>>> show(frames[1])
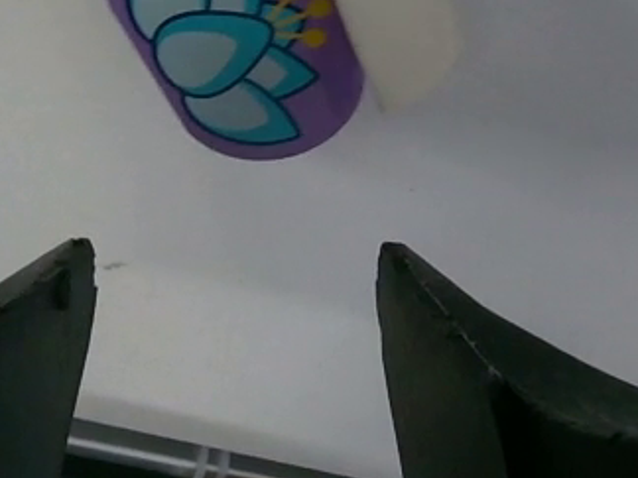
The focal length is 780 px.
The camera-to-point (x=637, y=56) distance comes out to 196 millimetres.
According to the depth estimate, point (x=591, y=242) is 249 millimetres from the camera.
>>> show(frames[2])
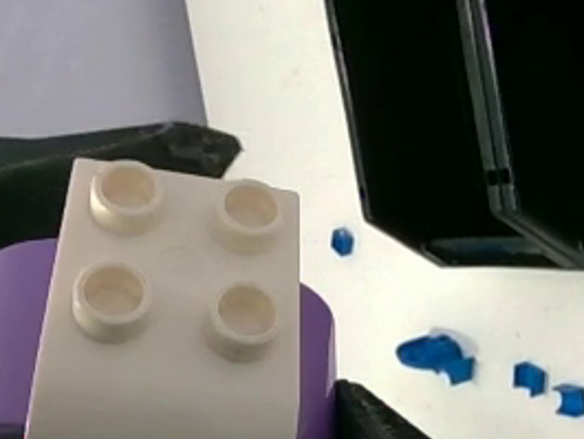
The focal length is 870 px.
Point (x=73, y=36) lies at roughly 879 millimetres from the camera.
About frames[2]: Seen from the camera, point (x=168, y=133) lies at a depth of 157 millimetres.
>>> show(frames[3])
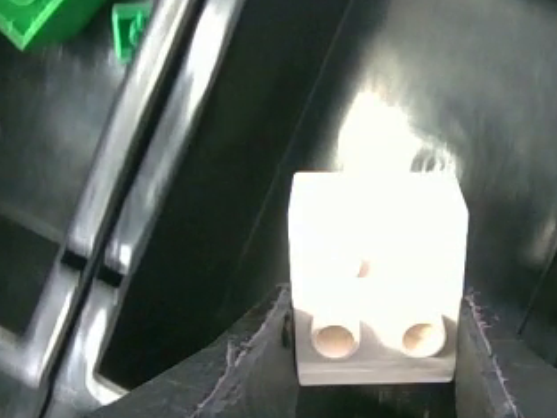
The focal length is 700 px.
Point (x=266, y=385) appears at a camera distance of 106 millimetres.
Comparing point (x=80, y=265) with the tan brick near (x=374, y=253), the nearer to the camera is the tan brick near (x=374, y=253).
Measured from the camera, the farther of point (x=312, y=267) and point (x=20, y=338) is point (x=20, y=338).
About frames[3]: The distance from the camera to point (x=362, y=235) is 122 millimetres.
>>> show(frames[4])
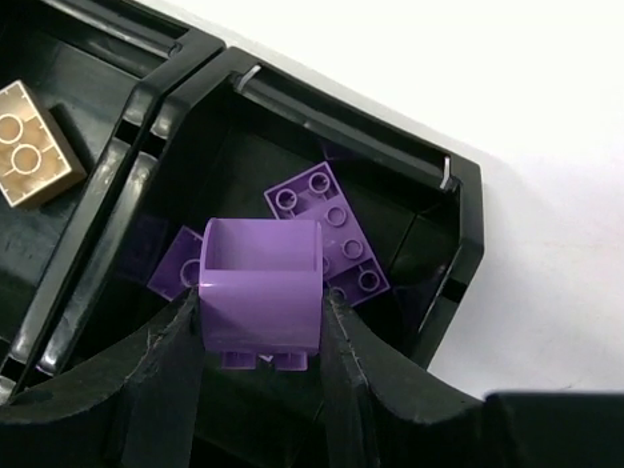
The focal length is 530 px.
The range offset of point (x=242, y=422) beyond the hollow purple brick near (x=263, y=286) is 115 millimetres.
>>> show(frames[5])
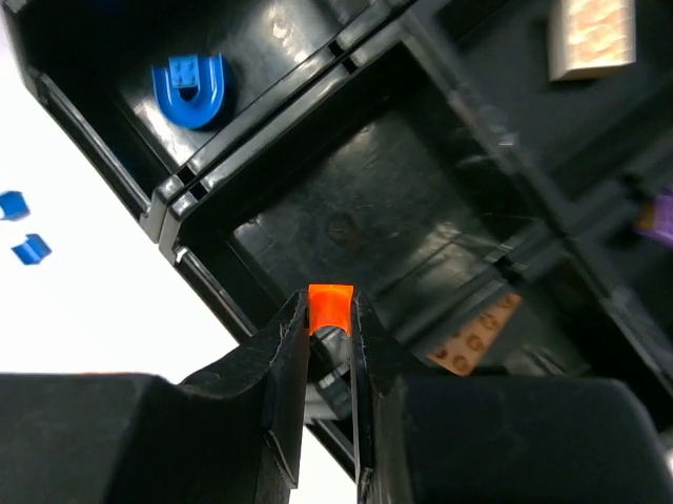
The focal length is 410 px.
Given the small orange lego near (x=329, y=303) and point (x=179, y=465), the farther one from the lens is the small orange lego near (x=329, y=303).
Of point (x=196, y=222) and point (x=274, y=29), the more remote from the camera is point (x=274, y=29).
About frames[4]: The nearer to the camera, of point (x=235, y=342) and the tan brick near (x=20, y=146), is point (x=235, y=342).
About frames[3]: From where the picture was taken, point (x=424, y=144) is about 230 millimetres away.
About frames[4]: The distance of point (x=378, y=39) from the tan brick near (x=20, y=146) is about 171 millimetres.
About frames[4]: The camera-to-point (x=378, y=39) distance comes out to 252 millimetres.
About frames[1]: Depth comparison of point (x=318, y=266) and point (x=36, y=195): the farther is point (x=318, y=266).
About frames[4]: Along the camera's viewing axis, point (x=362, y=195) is 249 millimetres out.
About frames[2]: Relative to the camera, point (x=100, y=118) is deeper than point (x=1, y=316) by 785 millimetres.
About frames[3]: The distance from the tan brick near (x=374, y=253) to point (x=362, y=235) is 4 millimetres.
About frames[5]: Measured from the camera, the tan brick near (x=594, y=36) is 222 millimetres away.
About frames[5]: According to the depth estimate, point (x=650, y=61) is 243 millimetres from the camera.
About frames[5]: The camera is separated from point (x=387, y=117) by 256 millimetres.
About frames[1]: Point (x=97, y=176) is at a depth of 201 millimetres.
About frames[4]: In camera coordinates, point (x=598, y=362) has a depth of 262 millimetres.
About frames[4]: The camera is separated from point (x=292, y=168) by 247 millimetres.
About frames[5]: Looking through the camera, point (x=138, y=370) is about 287 millimetres away.
